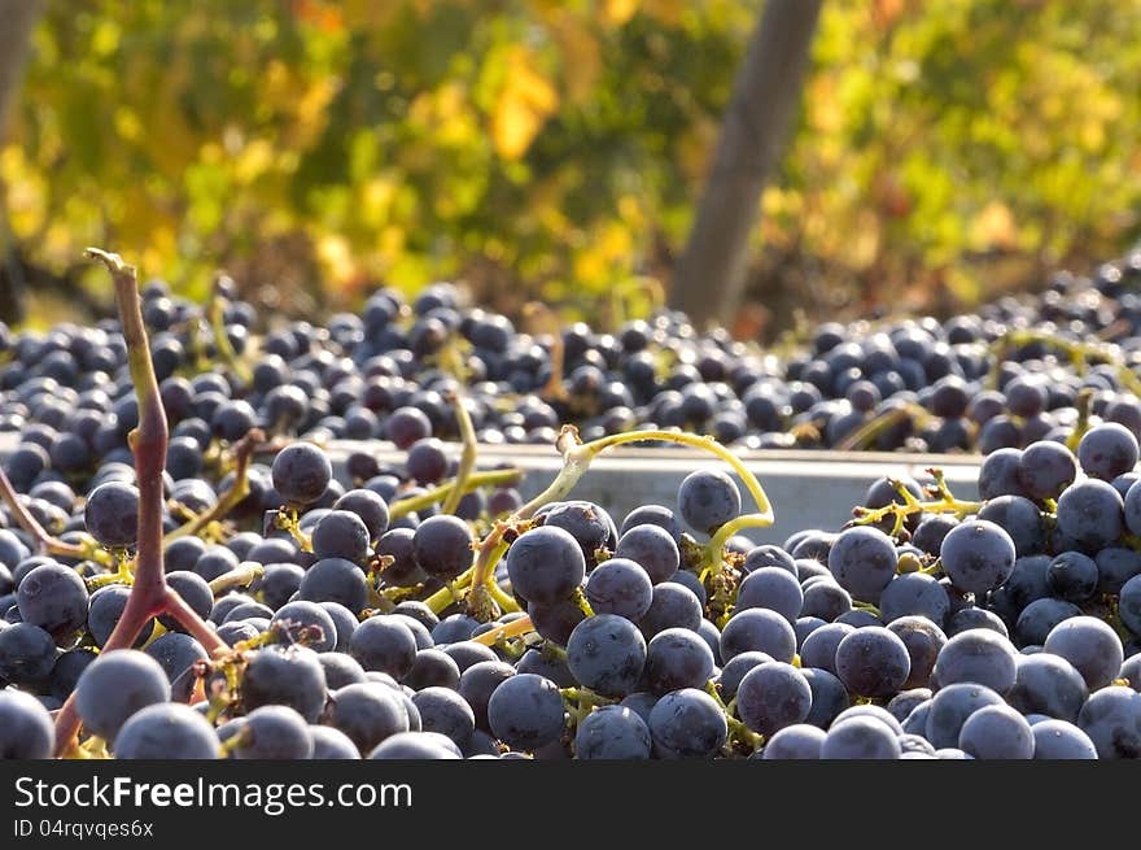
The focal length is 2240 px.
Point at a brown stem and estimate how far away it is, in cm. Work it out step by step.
Position in the image: (149, 497)
Edge pixels: (68, 750), (134, 271)
Size in pixels = √((134 − 68)² + (750 − 271)²) = 484 px
Physical size ≈ 7.6 cm
Depth = focal length × physical size / size in pixels = 2240 × 7.6 / 484 = 35.2 cm
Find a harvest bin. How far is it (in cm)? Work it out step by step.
Position in the image: (665, 467)
Edge pixels: (333, 462), (976, 488)
Size in pixels = √((976 − 333)² + (488 − 462)²) = 644 px
Physical size ≈ 16.7 cm
Depth = focal length × physical size / size in pixels = 2240 × 16.7 / 644 = 58.1 cm
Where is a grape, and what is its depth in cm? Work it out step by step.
Position in the image: (166, 735)
Edge pixels: (116, 736), (215, 735)
Size in pixels = √((215 − 116)² + (736 − 735)²) = 99 px
Physical size ≈ 1.5 cm
Depth = focal length × physical size / size in pixels = 2240 × 1.5 / 99 = 33.9 cm
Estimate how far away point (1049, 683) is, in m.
0.379
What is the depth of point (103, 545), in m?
0.463
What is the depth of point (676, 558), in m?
0.413
